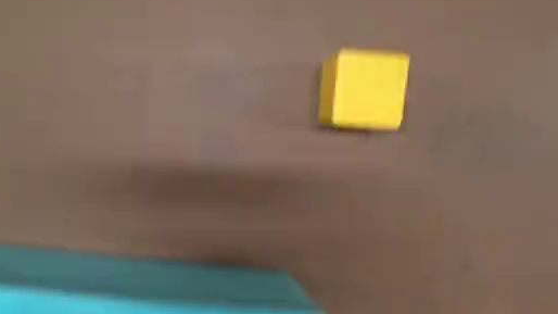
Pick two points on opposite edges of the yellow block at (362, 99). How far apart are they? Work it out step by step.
Actual size ≈ 5.2 cm
Edges: (360, 129), (366, 51)
Size in the image = √((366 − 360)² + (129 − 51)²) = 78 px
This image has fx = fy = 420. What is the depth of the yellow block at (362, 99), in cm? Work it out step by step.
Distance = focal length × actual size ÷ size in the image = 420 × 5.2 ÷ 78 = 28.0 cm
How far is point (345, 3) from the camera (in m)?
0.32
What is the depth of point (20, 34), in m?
0.32
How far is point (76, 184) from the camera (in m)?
0.34
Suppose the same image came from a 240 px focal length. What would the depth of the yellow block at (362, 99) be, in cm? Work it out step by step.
Distance = focal length × actual size ÷ size in the image = 240 × 5.2 ÷ 78 = 16.0 cm
